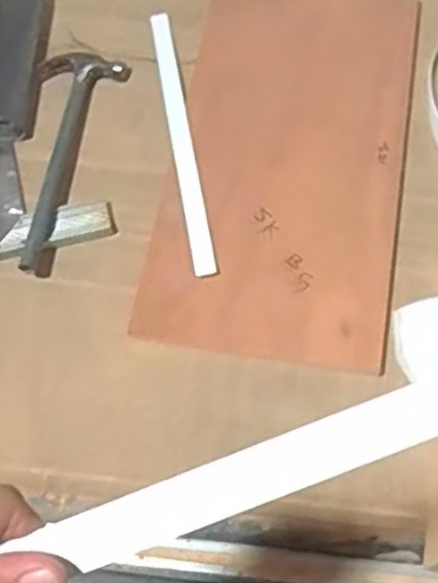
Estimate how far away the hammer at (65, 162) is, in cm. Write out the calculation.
Edge pixels: (121, 62), (21, 271)
Actual size across the line of sight ~ 27.5 cm
Size in the image = sqrt((121 - 21)**2 + (271 - 62)**2) = 232 px
Focal length ~ 720 px
Depth = focal length * actual size / size in the image = 720 * 27.5 / 232 = 85.3 cm
